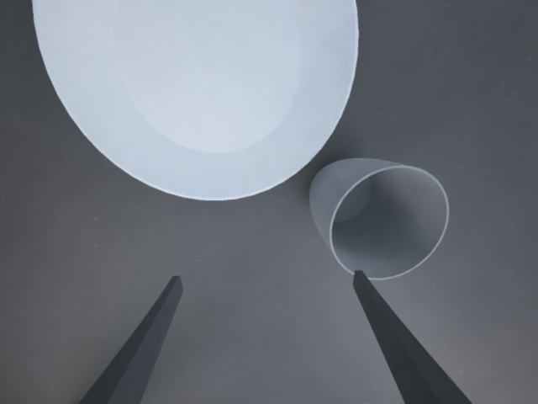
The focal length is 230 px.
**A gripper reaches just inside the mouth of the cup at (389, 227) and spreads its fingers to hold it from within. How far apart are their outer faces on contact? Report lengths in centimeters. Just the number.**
9.2

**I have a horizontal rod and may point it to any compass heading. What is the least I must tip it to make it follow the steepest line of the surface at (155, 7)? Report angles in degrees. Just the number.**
0

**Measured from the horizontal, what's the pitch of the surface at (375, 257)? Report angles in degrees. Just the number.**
88

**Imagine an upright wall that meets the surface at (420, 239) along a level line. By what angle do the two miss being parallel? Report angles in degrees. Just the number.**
1

